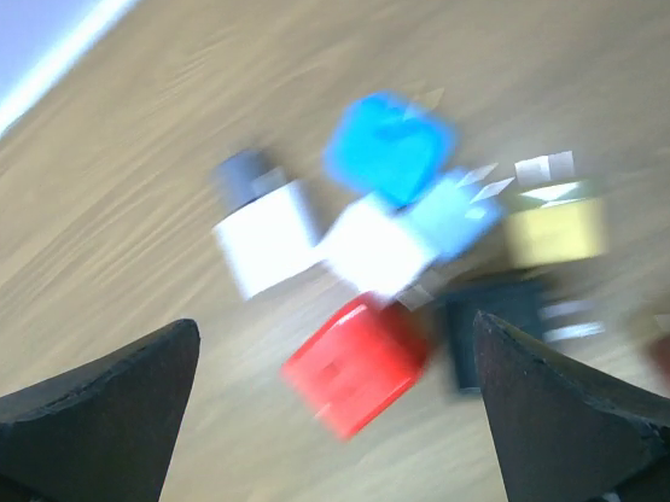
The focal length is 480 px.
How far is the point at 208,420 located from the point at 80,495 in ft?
1.02

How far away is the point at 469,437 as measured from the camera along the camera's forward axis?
1.000 ft

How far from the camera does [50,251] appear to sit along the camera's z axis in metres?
0.42

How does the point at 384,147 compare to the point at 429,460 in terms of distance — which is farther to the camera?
the point at 429,460

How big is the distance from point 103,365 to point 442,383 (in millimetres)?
246

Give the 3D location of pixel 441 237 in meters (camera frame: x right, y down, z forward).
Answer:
(0.062, -0.008, 0.276)

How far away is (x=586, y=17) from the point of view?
0.26 meters

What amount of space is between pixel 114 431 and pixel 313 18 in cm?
29.6

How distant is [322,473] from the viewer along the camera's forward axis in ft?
1.13

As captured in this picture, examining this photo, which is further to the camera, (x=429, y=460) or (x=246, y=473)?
(x=246, y=473)

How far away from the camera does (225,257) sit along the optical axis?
36.0cm

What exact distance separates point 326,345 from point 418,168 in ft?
0.39

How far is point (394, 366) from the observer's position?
0.846ft

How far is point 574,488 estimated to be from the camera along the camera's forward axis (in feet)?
0.26

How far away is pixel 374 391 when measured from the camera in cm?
26.2

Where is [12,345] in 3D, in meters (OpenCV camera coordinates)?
(-0.303, 0.089, 0.452)

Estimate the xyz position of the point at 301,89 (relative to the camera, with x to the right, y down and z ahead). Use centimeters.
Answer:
(-2.3, -10.9, 32.8)

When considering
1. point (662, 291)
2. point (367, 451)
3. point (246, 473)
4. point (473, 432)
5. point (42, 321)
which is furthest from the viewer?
point (42, 321)

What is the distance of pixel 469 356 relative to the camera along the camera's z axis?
0.885 feet

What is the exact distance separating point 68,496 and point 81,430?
11mm

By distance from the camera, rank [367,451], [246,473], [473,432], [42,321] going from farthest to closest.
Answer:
[42,321], [246,473], [367,451], [473,432]

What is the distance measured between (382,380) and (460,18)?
219mm

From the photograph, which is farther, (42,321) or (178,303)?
(42,321)
